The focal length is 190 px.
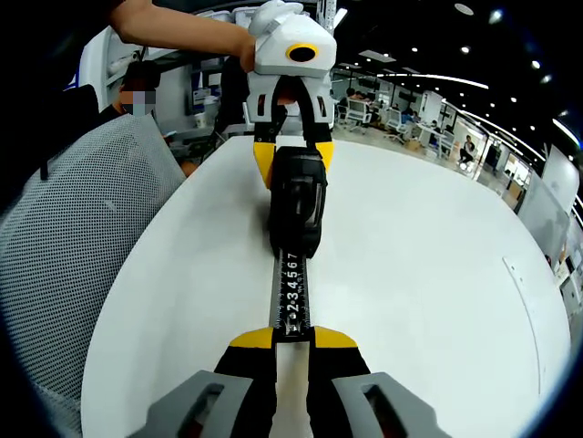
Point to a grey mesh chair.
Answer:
(83, 247)

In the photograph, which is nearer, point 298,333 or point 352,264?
point 298,333

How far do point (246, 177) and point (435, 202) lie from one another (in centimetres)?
34.5

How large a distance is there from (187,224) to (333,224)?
0.173 metres

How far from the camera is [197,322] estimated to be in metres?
0.122

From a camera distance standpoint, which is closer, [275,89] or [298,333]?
[298,333]

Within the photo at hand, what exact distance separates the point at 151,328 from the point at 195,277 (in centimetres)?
6.3

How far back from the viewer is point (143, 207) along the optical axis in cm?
21.6

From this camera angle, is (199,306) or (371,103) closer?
(199,306)

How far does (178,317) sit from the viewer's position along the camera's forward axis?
122 mm

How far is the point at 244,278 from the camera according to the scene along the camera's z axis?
0.514ft

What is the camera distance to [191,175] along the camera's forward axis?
29.9 centimetres

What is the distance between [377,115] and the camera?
4.012 m

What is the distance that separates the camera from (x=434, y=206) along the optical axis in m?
0.277

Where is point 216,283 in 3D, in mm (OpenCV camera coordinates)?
(-67, 43, 150)

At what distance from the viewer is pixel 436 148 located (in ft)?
11.646

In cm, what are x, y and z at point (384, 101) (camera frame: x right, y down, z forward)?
(253.4, -370.1, 412.1)

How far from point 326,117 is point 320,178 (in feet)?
0.283
